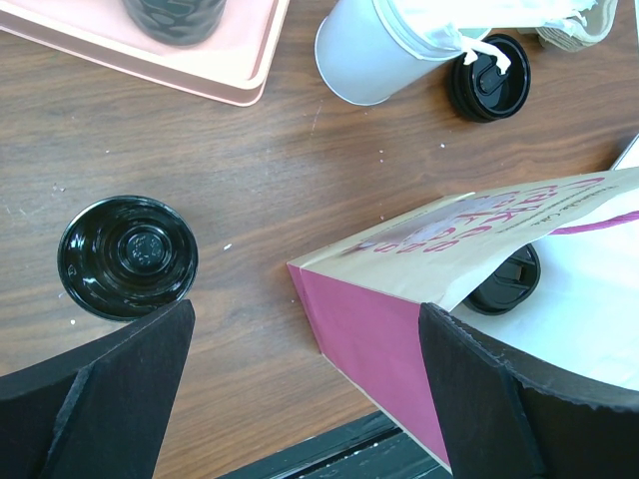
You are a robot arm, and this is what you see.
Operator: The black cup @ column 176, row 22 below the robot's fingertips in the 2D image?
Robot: No.
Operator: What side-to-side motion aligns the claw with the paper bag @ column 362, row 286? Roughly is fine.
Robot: About 3cm to the right, I think.
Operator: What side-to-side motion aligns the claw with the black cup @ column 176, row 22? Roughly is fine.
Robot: About 11cm to the left, I think.
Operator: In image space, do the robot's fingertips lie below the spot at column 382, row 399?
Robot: No.
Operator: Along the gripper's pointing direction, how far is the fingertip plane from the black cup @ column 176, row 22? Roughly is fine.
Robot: Close to 25cm.
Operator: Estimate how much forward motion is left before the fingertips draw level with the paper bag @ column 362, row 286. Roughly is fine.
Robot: Around 5cm to go.
